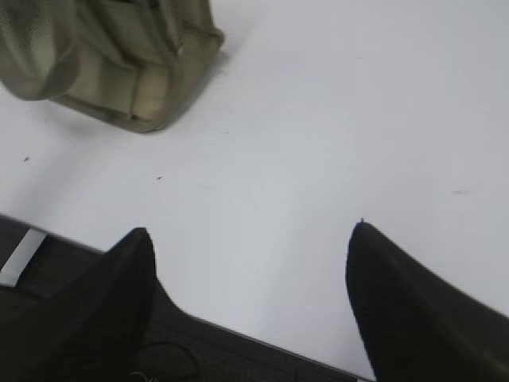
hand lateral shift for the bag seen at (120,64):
Left 13 cm.
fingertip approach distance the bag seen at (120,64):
31 cm.
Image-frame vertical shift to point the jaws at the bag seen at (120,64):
Up.
